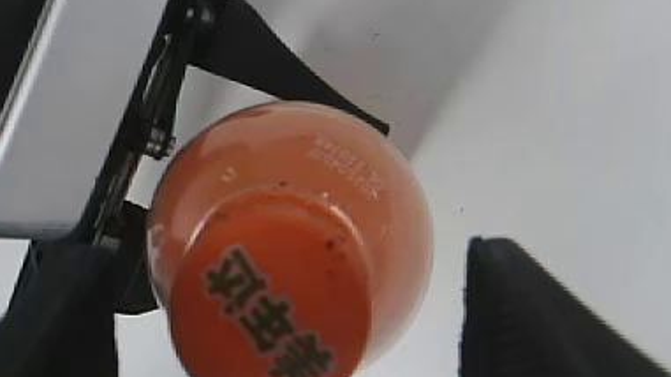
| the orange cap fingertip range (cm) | 0.5 |
